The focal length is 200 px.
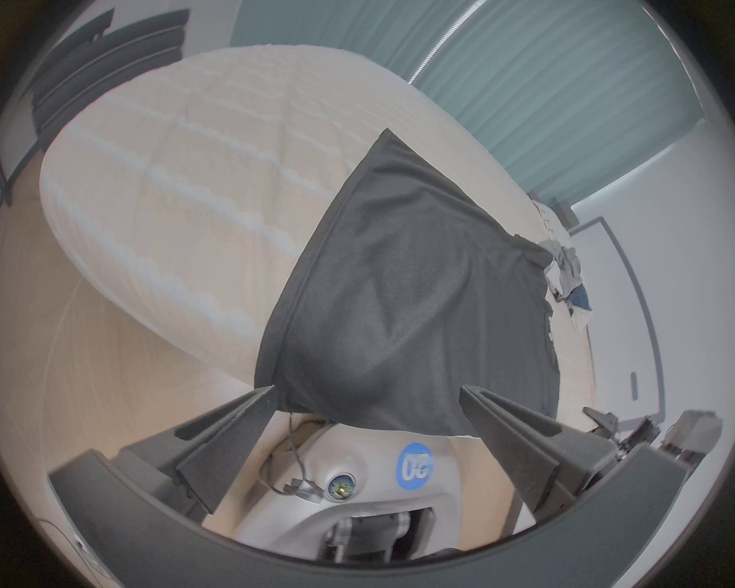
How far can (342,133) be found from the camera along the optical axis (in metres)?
0.248

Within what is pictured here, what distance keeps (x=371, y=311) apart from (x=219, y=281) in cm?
12.2

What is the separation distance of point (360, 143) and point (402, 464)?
54.3cm

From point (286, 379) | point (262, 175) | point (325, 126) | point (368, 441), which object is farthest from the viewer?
point (368, 441)

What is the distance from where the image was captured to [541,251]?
456 millimetres

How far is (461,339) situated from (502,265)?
23.3 centimetres

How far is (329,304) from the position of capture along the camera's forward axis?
0.156 m

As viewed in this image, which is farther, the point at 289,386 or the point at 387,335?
the point at 387,335

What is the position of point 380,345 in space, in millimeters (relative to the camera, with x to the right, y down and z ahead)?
(12, 43, 165)

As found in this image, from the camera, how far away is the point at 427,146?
390 millimetres

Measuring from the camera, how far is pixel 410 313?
0.626ft

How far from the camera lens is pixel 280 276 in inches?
5.80

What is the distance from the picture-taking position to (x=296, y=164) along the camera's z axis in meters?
0.188

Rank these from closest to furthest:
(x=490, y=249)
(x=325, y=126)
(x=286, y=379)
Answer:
(x=286, y=379) → (x=325, y=126) → (x=490, y=249)

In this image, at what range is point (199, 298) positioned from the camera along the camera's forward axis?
116mm

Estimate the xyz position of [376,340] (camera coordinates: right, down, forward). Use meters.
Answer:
(0.009, 0.039, 0.165)

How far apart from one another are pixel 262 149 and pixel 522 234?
0.750m

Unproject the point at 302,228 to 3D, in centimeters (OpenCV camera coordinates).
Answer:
(-5.7, -5.9, 16.9)

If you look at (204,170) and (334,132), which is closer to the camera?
(204,170)

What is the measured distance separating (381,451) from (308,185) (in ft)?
1.307

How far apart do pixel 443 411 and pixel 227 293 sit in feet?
0.738

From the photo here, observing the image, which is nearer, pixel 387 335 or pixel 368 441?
pixel 387 335

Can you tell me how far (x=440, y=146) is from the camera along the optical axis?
45.0cm
